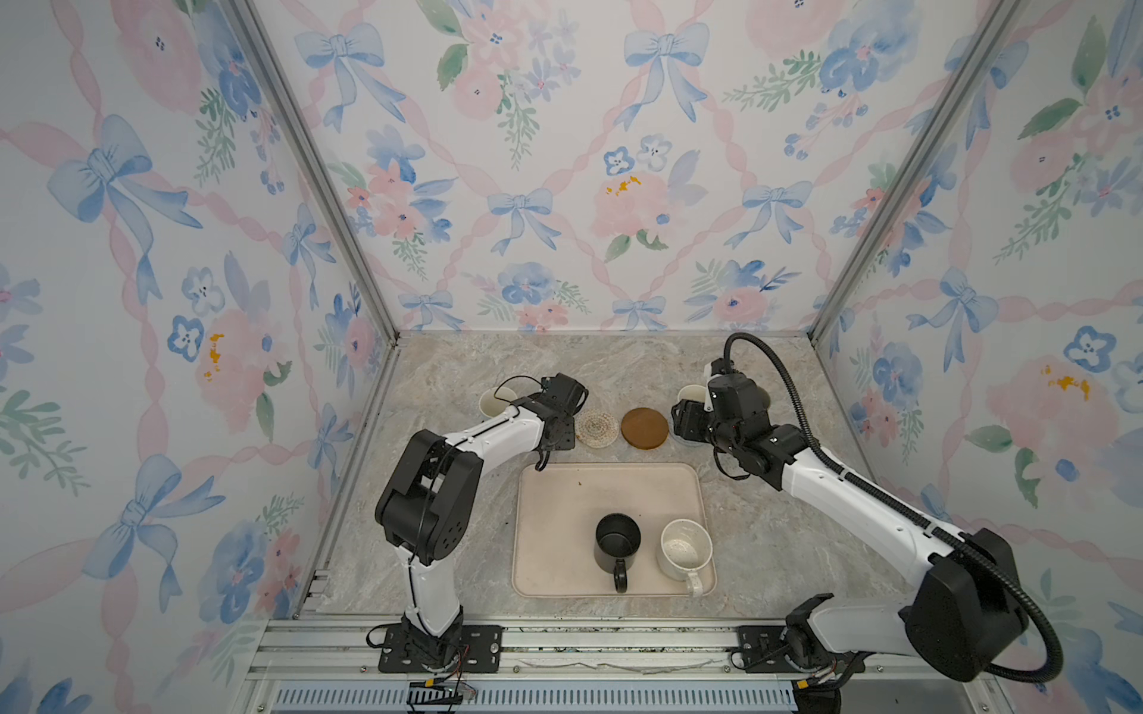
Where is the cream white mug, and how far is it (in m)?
(689, 392), 1.107 m
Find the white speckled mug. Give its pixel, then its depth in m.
(686, 545), 0.851 m
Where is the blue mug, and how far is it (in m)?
(501, 397), 0.713 m
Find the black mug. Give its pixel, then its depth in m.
(617, 539), 0.859 m
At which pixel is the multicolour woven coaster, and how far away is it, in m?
(597, 429), 1.026 m
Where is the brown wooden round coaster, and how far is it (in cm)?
(645, 428), 104.2 cm
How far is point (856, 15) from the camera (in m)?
0.724
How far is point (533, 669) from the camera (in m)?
0.741
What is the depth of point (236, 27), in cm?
70.1
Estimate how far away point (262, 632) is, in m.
0.772
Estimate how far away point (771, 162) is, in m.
0.915
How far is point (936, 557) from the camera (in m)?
0.430
